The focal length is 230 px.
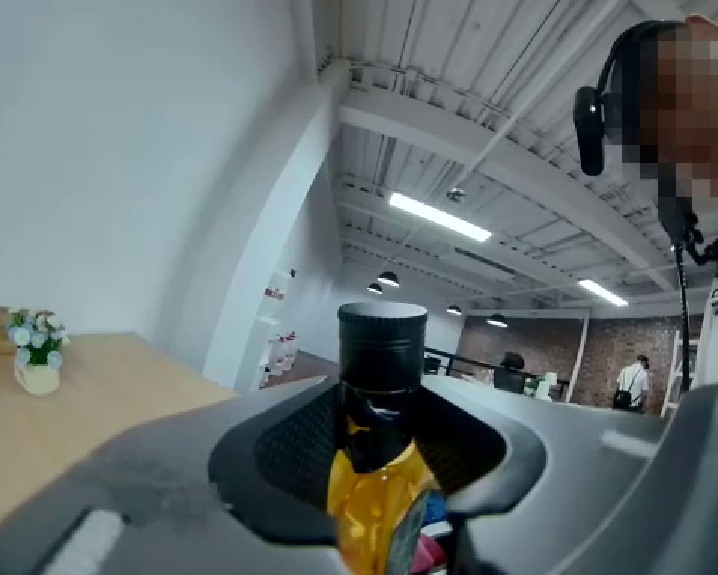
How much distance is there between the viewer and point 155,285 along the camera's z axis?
83.3 cm

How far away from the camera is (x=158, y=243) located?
775 mm

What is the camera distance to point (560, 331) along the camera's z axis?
11.806 feet

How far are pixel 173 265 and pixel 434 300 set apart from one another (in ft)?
13.86

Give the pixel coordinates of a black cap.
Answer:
(380, 337)

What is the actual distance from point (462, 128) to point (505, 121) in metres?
0.37

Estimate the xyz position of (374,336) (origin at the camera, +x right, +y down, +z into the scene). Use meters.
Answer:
(0.005, 0.018, 0.081)

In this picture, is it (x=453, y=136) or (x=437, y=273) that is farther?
(x=437, y=273)

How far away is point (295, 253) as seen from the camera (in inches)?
101.73

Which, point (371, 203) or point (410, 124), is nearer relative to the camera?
point (410, 124)

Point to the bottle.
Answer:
[377, 503]

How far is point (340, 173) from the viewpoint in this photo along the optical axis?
285.4cm

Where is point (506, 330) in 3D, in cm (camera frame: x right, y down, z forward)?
(322.0, 101.6, 447.6)

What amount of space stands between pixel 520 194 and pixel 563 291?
8.550 ft

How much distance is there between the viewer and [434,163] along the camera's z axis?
2127 millimetres

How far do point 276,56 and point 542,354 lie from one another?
18.884 ft

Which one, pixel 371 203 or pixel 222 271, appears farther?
pixel 371 203

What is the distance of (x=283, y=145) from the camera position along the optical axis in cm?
115.0

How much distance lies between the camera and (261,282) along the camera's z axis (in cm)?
142.5
